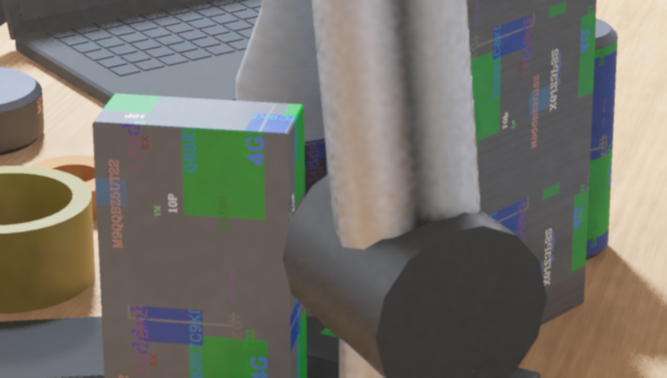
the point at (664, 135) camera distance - 1.472 meters
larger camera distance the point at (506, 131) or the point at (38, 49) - The point at (38, 49)
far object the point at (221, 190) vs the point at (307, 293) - The point at (221, 190)
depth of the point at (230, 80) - 1.537 meters
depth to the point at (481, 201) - 1.141 meters
